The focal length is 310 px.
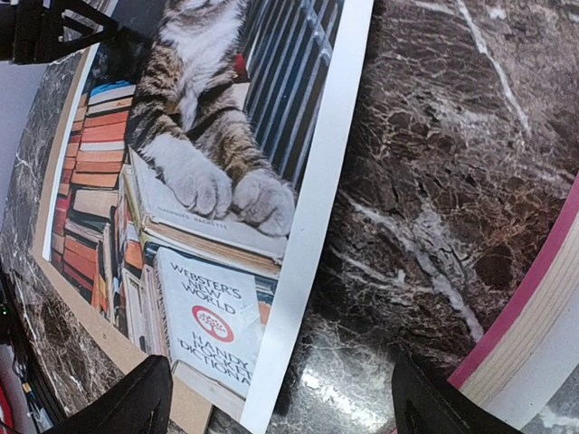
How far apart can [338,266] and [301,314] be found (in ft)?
0.084

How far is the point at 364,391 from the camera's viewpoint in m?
0.118

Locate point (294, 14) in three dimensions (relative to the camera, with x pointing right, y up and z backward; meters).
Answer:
(0.007, 0.110, -0.142)

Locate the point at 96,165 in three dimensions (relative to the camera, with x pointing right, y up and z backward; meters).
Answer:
(-0.150, 0.043, -0.219)

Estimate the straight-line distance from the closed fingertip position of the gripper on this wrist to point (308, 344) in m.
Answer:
0.041

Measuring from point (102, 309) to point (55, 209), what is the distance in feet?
0.438

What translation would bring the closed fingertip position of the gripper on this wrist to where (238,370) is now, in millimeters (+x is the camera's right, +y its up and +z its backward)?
(-21, -23, -46)

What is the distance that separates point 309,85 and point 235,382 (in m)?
0.148

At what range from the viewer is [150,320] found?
174 millimetres

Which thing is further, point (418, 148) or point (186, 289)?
point (186, 289)

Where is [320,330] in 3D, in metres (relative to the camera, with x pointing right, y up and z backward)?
(0.017, -0.050, -0.130)

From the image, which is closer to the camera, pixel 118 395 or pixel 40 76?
pixel 118 395

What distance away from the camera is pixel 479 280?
0.101 metres

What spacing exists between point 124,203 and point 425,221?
183 mm

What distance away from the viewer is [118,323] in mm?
191

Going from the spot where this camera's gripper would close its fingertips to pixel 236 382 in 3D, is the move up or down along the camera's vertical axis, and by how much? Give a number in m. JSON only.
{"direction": "down", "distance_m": 0.031}

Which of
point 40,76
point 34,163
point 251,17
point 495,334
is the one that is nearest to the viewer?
point 495,334

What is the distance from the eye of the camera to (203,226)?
157 mm

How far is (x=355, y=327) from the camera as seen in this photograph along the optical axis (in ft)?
0.404

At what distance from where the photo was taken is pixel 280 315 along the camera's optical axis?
13.1 centimetres

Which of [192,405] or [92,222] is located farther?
[92,222]

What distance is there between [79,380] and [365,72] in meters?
0.345

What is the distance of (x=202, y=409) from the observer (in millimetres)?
154

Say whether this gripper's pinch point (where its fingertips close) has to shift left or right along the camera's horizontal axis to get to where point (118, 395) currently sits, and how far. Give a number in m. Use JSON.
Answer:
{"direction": "left", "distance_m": 0.043}

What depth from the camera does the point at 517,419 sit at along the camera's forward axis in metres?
0.084

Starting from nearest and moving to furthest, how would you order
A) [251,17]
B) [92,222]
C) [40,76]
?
1. [251,17]
2. [92,222]
3. [40,76]

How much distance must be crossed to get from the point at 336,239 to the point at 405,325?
4.6 centimetres
